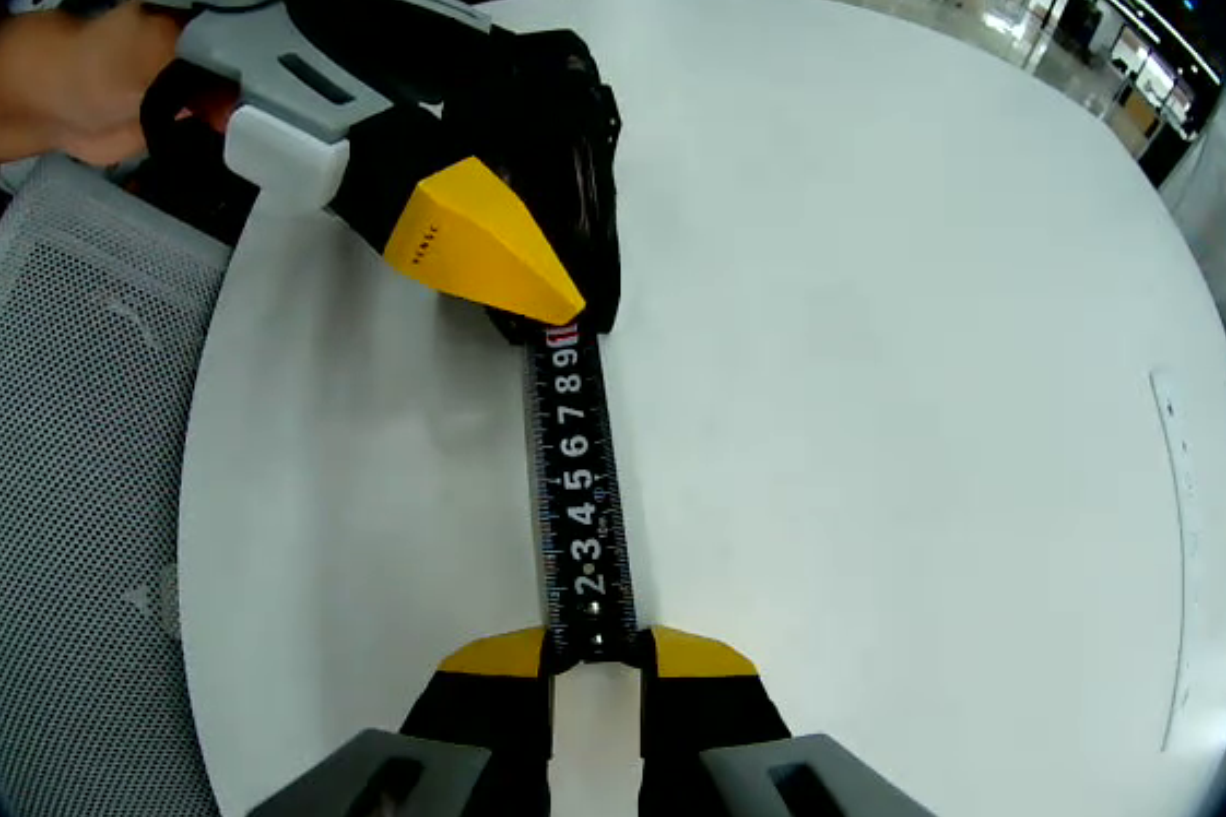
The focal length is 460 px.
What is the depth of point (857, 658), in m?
0.11
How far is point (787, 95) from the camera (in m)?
0.20
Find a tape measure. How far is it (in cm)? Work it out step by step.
Location: (578, 503)
Endpoints: (533, 499), (618, 490)
Size in the image = sqrt((618 - 533)^2 + (499 - 490)^2) = 85 px
Physical size ≈ 2.2 cm
Distance from the camera = focal length * physical size / size in the image = 460 * 2.2 / 85 = 11.9 cm
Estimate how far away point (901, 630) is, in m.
0.11
